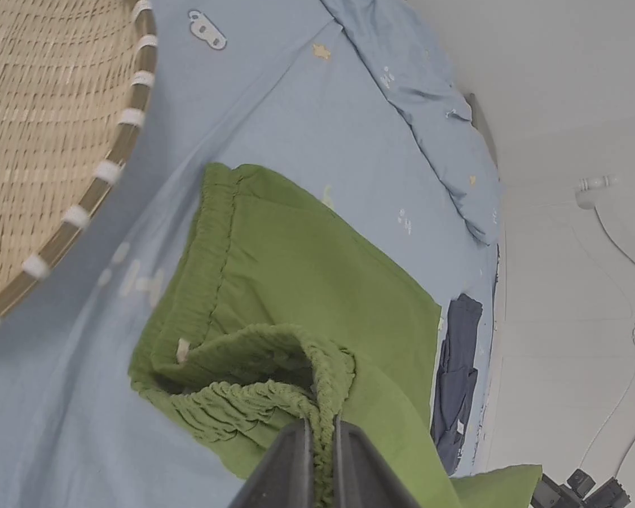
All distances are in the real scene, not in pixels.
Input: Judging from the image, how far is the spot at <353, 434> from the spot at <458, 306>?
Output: That's roughly 64.8 cm.
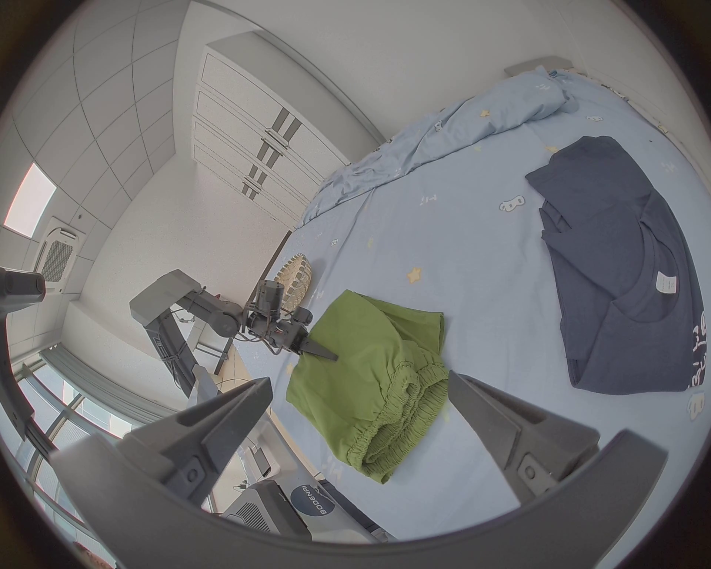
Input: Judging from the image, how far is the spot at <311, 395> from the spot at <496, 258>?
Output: That's roughly 37.9 cm.
